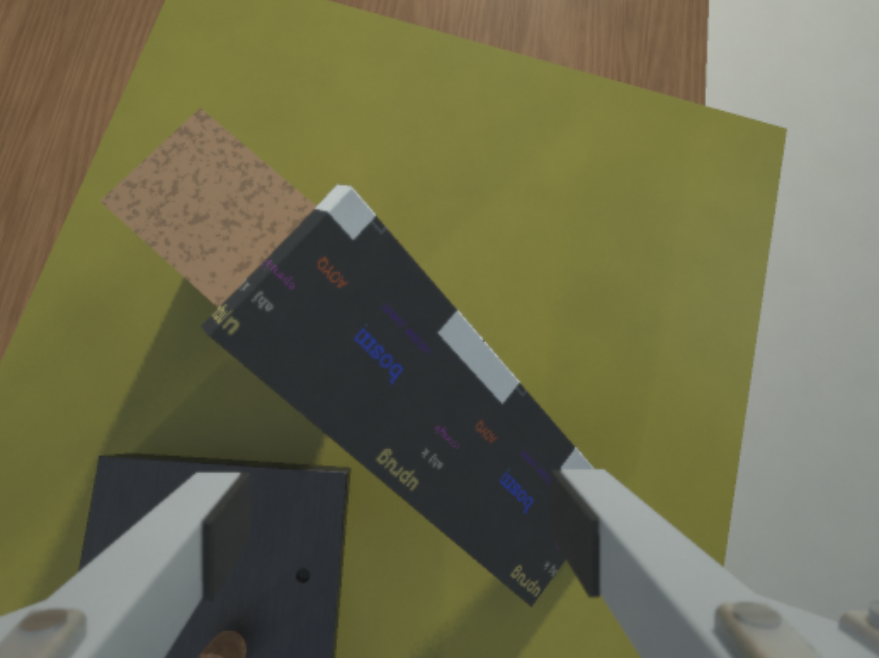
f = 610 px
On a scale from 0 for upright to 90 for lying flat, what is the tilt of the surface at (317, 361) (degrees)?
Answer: ~54 deg
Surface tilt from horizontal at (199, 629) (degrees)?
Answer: ~0 deg
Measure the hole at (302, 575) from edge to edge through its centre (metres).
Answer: ~0.006 m
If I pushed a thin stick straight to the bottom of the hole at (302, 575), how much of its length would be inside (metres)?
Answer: ~0.007 m
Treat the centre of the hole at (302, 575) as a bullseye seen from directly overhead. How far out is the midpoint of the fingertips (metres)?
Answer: ~0.055 m
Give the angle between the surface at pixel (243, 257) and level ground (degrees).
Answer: ~0 deg
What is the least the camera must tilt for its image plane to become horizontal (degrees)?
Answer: ~11 deg
